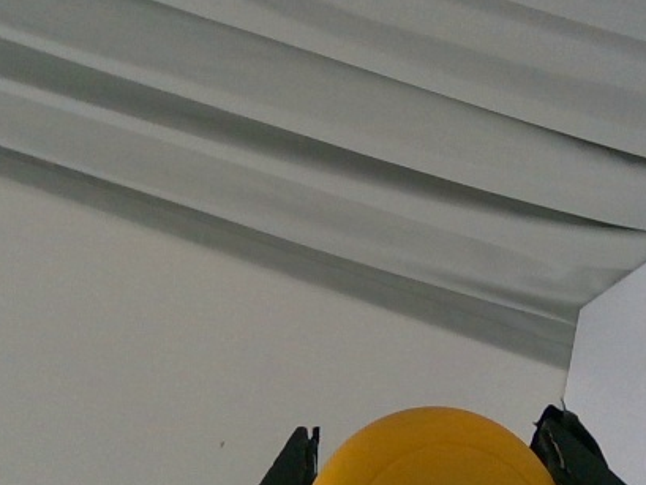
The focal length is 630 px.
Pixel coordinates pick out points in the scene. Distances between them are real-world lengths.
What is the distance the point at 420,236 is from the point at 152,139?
0.343 m

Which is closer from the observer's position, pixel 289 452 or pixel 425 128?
pixel 289 452

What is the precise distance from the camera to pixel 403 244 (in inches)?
32.55

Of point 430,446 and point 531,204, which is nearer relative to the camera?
point 430,446

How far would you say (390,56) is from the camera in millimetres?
519

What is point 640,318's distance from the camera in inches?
27.27

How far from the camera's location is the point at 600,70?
47.5 cm

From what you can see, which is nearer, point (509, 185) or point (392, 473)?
point (392, 473)

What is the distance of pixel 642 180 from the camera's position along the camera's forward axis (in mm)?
581

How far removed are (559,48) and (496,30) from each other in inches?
1.91

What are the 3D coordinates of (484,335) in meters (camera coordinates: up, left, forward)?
(-0.133, -0.229, 0.880)

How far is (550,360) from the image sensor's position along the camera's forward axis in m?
0.870

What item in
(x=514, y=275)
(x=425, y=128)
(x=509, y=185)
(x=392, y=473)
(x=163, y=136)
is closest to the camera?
(x=392, y=473)

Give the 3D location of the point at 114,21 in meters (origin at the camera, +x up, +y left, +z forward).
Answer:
(0.194, 0.183, 0.578)

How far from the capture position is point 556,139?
0.558 meters

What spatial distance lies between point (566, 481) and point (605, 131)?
513mm

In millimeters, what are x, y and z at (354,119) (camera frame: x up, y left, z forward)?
(115, -30, 603)

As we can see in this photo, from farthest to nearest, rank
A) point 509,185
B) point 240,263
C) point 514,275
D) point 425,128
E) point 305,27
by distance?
point 240,263 → point 514,275 → point 509,185 → point 425,128 → point 305,27

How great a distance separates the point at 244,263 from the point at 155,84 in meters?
0.323

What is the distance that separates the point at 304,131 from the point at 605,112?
0.918 feet

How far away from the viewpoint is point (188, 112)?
2.241ft

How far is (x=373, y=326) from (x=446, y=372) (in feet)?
0.390

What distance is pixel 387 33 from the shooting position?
0.499m
